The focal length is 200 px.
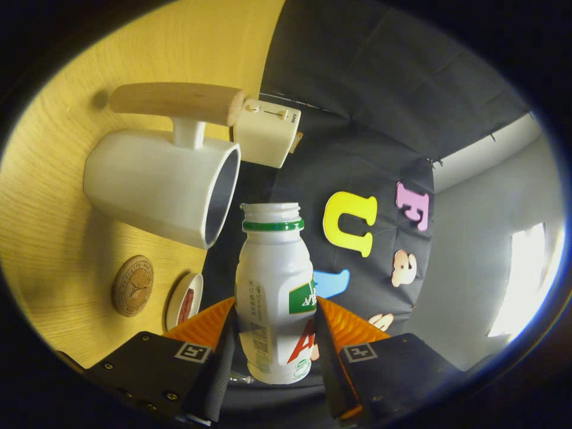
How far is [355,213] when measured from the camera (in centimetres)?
76.6

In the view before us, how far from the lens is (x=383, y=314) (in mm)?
738

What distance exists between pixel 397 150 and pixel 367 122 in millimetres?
243

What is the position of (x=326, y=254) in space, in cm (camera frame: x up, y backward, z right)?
(-17.1, -71.8, 15.6)

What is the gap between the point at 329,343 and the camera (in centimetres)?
7.8

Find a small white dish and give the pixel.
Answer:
(184, 301)

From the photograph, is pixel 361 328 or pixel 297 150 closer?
pixel 361 328

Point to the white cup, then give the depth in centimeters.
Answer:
(162, 185), 8.5 centimeters

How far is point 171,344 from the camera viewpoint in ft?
0.19

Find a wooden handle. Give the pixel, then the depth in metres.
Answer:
(177, 101), 0.063 metres

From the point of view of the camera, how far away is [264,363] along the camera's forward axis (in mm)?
98

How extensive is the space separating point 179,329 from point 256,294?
52 mm

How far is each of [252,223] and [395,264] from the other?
0.90 m

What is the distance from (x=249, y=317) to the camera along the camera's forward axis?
0.334 feet

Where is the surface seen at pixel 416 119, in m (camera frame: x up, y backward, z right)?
(0.516, -0.654, 0.614)

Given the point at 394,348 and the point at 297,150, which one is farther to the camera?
the point at 297,150

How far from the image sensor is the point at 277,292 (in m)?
0.10

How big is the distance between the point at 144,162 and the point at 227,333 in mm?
117

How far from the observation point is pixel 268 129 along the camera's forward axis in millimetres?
400

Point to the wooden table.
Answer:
[61, 250]

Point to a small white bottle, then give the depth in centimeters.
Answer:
[275,292], 9.6 centimeters

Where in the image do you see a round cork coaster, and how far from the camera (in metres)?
(132, 285), 0.155 metres

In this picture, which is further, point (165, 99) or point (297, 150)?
point (297, 150)
